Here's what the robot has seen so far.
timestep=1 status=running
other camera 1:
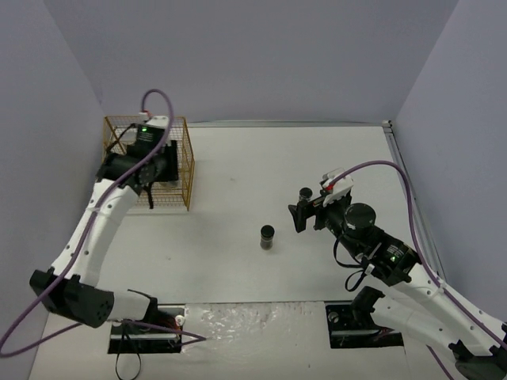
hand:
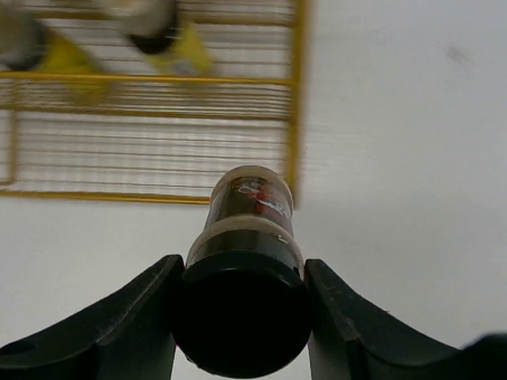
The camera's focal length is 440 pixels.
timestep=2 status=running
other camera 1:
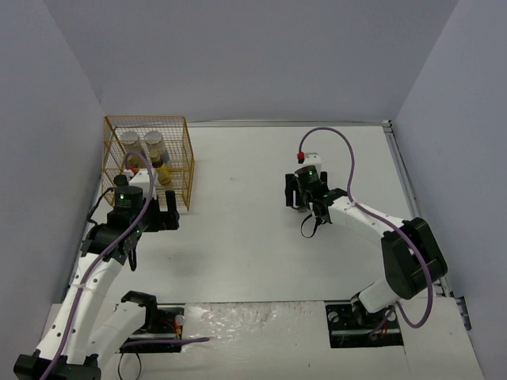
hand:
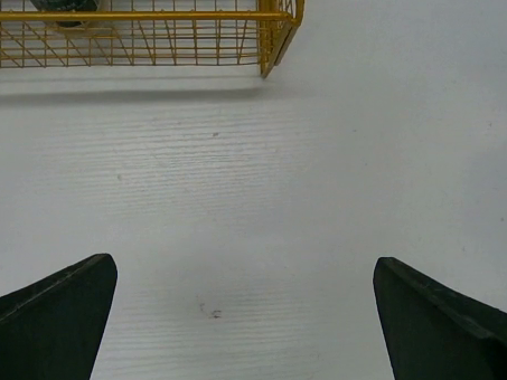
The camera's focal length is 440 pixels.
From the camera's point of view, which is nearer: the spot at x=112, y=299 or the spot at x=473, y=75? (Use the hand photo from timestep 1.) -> spot at x=112, y=299
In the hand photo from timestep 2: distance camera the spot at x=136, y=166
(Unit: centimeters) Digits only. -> 31.2
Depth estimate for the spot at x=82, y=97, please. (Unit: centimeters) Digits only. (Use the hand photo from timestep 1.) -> 33.8
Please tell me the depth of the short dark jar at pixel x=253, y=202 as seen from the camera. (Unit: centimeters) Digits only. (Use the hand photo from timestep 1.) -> 15.8
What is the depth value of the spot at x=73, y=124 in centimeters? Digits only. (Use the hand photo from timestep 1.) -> 40.8
